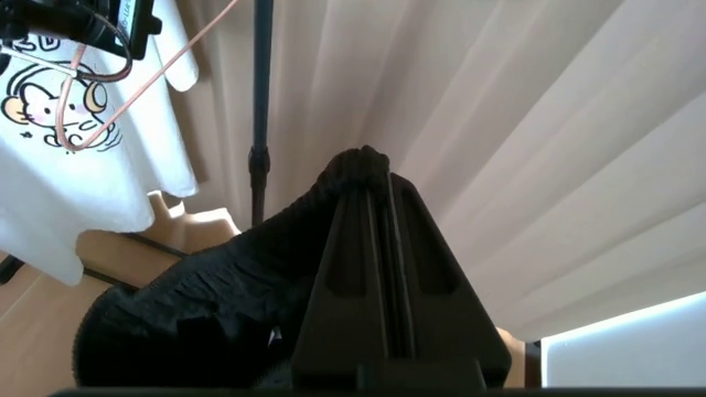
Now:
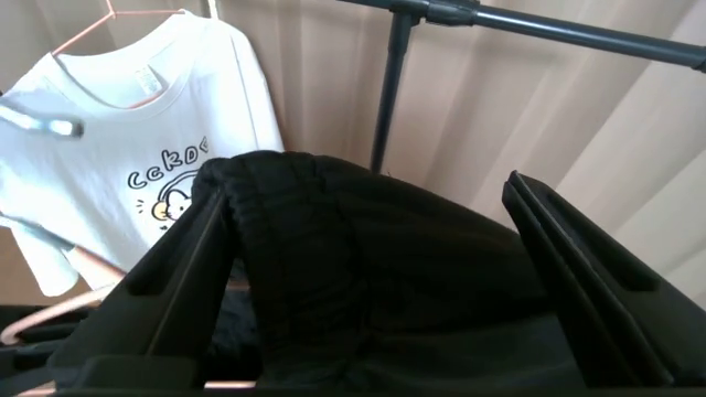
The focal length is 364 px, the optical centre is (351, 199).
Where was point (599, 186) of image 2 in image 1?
[544, 152]
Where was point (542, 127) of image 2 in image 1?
[491, 72]
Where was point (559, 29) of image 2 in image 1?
out of view
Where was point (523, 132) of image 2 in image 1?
[469, 76]
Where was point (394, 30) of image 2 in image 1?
out of view
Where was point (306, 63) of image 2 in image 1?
out of view
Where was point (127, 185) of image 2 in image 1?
out of view
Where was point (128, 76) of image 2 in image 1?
out of view
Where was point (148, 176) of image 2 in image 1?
out of view
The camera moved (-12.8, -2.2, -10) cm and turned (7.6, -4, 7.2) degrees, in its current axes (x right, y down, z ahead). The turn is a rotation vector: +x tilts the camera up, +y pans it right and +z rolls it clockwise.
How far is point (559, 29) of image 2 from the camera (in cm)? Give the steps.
Same point in image 1: out of view, so can't triangulate
Depth by eye ≈ 34.1 cm
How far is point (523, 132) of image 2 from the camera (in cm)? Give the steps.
Same point in image 1: (469, 76)
Lens distortion: small
With the camera's turn undone = (469, 76) rotated by (-7.6, 4, -7.2) degrees = (479, 110)
Shift in x = 479 - 523 = -44 px
Pixels from centre = 479 - 351 = 128 px
Depth = (focal length * move right - pixels from centre * move ahead) / shift = (364 * (-12.8) - 128 * (-10)) / (-44) = (-4659.2 - (-1280)) / (-44) = -3379.2 / (-44) = 76.8 cm
